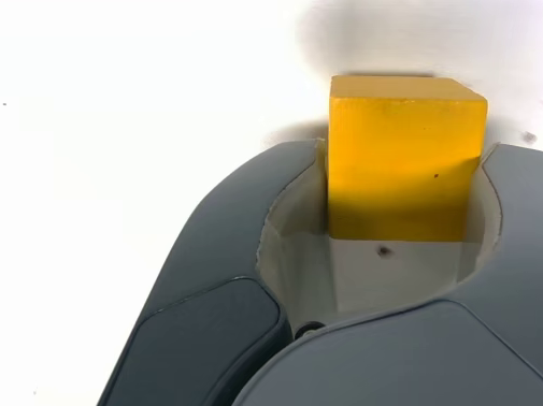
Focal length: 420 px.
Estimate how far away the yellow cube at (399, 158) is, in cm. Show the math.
Physical span ≈ 3.8 cm
Opposite edges: (328, 156), (478, 161)
Span in the image = √((478 − 328)² + (161 − 156)²) = 150 px
Depth = focal length × physical span ÷ span in the image = 420 × 3.8 ÷ 150 = 10.6 cm
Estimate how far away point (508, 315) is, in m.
0.063
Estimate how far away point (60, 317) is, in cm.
19.2
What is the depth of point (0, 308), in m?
0.190
